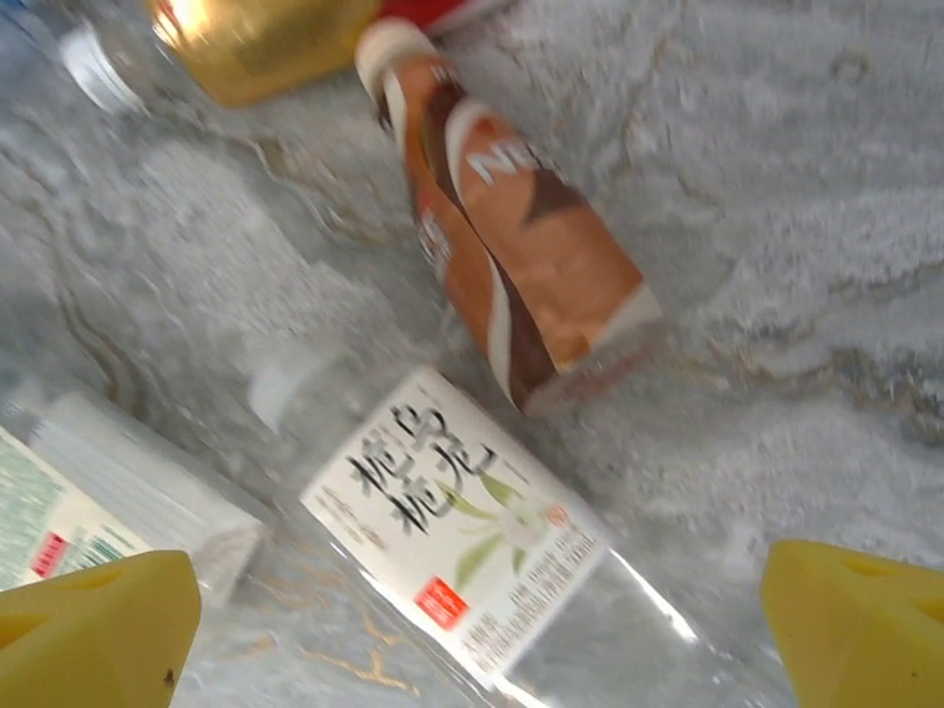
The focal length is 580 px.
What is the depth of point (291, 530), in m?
0.228
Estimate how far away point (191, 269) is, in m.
0.253
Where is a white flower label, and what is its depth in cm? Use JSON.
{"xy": [457, 539], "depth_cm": 17.1}
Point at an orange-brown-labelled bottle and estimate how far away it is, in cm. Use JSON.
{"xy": [516, 266], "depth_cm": 17.0}
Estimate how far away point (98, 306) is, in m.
0.256
